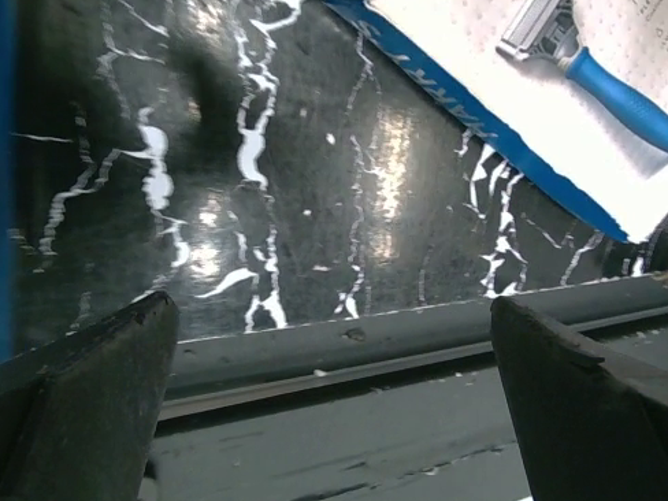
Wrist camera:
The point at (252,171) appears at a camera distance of 8 in.
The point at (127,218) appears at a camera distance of 7 in.
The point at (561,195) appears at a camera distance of 9 in.
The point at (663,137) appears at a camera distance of 9 in.
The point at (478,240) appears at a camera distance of 10 in.
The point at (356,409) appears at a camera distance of 10 in.
